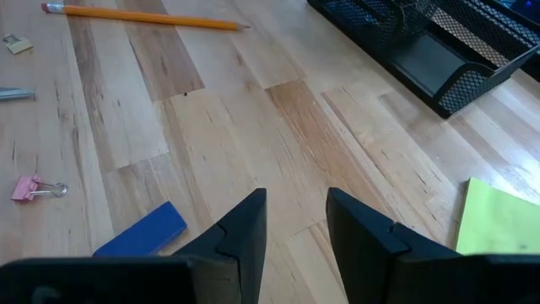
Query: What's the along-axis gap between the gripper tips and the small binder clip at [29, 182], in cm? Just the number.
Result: 5.0
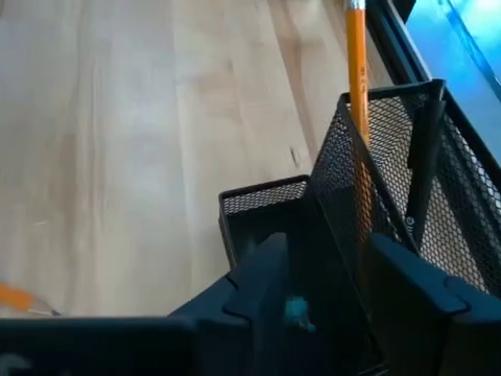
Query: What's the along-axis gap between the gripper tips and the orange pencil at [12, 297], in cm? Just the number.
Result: 4.2
